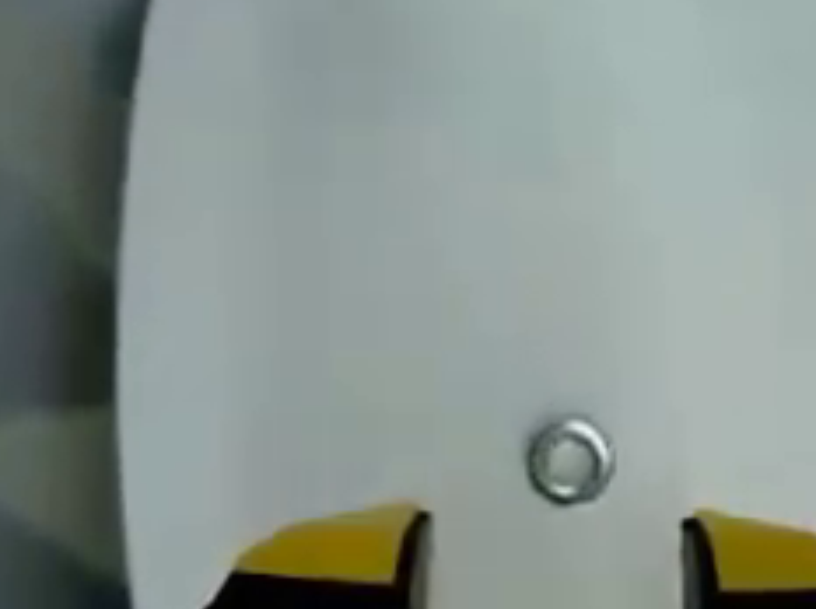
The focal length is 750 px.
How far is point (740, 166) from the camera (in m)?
0.180
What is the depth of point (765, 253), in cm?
17.2
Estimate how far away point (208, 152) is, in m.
0.189
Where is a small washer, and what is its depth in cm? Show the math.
Pixel: (572, 460)
Edge pixels: (540, 494), (602, 432)
Size in pixels = √((602 - 540)² + (494 - 432)²) = 88 px
True size ≈ 2.0 cm
Depth = focal length · true size / size in pixels = 750 · 2.0 / 88 = 17.0 cm
